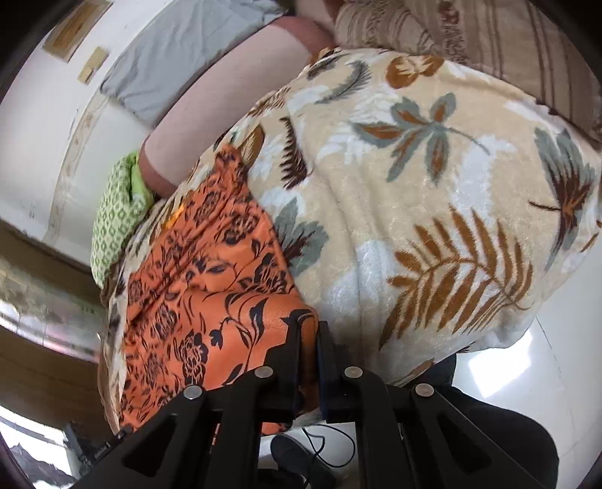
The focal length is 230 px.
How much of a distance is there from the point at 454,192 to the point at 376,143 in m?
0.101

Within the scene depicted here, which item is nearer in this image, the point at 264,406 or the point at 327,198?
the point at 264,406

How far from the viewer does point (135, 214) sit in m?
0.630

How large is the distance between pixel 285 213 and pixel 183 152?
621mm

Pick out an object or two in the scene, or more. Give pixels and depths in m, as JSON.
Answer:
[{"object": "blanket", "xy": [432, 180], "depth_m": 0.165}]

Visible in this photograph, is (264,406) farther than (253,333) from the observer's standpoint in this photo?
No

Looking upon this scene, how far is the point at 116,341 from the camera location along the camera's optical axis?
0.519 m

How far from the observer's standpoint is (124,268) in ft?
2.096

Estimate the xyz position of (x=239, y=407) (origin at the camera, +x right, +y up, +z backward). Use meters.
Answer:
(-0.019, -0.043, -0.057)

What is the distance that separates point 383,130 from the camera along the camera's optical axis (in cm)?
21.5

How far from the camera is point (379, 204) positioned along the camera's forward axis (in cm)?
18.1

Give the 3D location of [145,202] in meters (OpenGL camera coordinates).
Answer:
(-0.561, 0.217, -0.651)

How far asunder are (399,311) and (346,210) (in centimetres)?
9.4

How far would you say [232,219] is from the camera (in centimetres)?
29.5

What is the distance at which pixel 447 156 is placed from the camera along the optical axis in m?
0.163

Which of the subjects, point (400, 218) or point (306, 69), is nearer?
point (400, 218)

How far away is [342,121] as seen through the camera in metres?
0.246

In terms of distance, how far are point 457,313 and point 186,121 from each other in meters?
0.837
